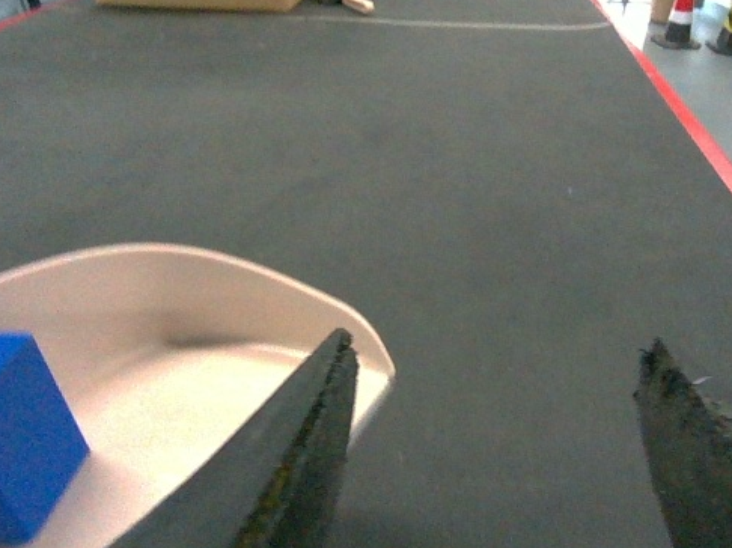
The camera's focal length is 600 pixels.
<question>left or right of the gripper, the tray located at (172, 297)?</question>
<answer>Left.</answer>
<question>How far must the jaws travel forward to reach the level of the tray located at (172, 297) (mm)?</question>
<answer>Approx. 157 millimetres.</answer>
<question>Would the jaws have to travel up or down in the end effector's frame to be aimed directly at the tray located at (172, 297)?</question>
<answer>Down.</answer>
